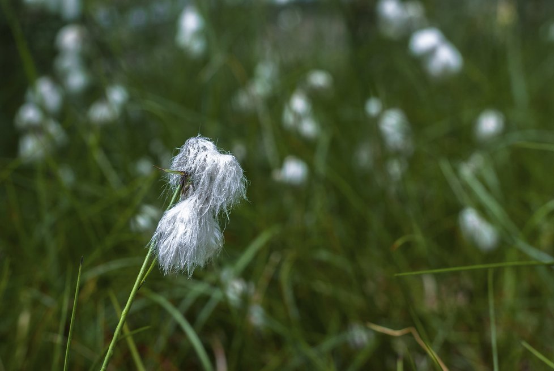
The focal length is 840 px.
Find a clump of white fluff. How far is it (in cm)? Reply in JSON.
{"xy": [197, 205], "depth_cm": 36.8}
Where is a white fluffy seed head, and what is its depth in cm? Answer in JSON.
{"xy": [187, 237], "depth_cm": 37.0}
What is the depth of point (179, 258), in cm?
37.5
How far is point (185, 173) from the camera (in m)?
0.37
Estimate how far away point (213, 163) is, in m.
0.37
